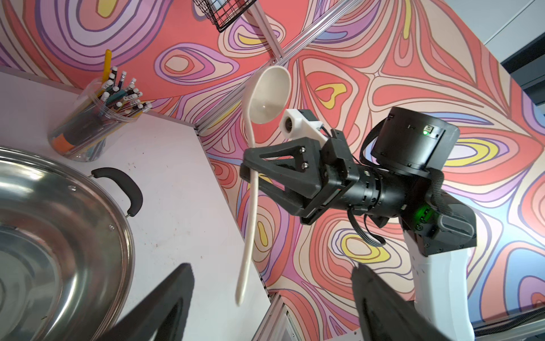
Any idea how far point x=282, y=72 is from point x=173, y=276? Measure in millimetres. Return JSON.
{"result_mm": 252}

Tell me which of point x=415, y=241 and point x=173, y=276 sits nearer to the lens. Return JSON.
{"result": "point x=173, y=276"}

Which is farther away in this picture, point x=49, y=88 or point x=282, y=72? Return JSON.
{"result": "point x=49, y=88"}

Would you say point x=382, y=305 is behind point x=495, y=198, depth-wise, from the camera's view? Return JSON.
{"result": false}

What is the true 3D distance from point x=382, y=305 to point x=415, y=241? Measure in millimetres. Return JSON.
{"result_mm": 217}

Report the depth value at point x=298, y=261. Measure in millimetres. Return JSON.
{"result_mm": 703}

